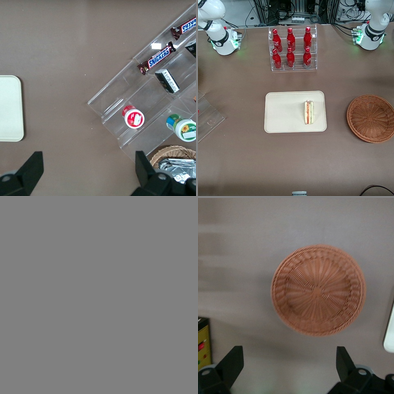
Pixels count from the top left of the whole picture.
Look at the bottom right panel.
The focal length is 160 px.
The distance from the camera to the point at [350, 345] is 23.0 inches.
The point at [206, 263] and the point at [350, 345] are 23.5 inches apart.
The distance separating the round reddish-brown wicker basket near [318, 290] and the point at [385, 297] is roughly 9.1 inches.
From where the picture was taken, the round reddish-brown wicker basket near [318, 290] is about 20.9 inches away.
